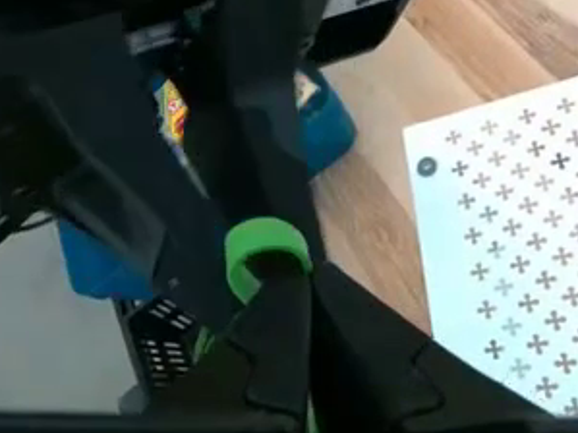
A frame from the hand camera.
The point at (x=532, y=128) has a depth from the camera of 27.9cm.
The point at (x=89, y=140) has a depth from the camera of 12.1cm.
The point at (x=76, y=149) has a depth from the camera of 12.5cm.
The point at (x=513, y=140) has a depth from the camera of 28.2cm.
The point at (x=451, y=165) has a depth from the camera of 29.2cm.
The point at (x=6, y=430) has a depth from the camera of 3.5cm.
